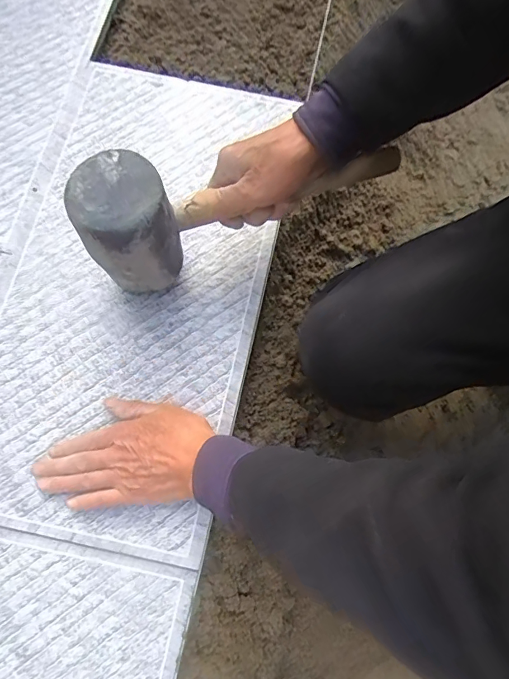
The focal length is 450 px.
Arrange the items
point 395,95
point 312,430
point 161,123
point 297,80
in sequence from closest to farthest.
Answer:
point 395,95 → point 312,430 → point 161,123 → point 297,80

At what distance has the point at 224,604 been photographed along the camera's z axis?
433mm

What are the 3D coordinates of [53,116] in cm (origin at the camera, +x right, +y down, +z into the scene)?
(-26.3, -28.6, 62.7)

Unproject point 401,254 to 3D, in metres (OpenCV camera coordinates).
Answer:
(0.149, -0.083, 0.473)

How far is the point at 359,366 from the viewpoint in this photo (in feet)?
1.419

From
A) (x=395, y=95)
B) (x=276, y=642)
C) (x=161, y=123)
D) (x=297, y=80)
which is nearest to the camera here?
(x=395, y=95)

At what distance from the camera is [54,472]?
1.438ft

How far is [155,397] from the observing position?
0.487 m

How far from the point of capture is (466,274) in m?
0.415

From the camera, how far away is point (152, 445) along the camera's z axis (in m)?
0.422

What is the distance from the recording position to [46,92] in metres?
0.640

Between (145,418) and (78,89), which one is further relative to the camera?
(78,89)

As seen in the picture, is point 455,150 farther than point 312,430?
Yes

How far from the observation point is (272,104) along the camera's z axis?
2.103ft

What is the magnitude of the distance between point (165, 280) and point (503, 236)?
0.330m

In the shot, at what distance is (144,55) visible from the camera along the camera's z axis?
2.240 feet

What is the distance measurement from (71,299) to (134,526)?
0.265m

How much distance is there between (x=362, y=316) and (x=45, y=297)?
0.354 metres

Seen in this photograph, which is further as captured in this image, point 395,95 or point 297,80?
point 297,80

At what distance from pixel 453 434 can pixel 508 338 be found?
30.8cm

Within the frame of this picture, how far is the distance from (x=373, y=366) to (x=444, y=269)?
0.108m

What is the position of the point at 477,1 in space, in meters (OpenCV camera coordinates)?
(0.164, -0.244, 0.367)

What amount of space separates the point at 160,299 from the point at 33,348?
152 millimetres
